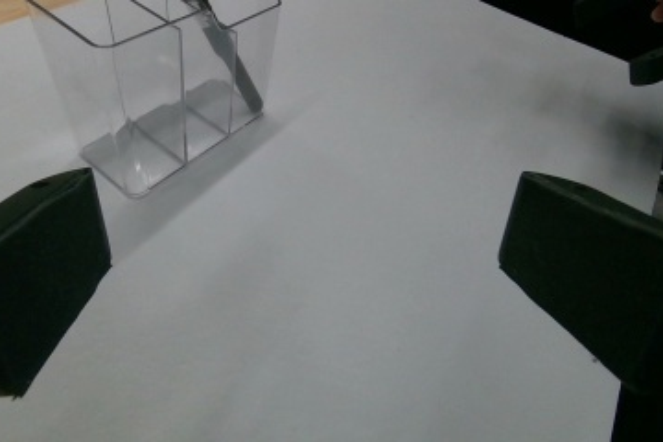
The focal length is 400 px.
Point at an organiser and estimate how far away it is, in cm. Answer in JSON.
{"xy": [161, 61], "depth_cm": 19.2}
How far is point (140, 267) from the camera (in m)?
0.220
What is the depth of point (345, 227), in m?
0.257
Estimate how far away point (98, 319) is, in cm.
20.0
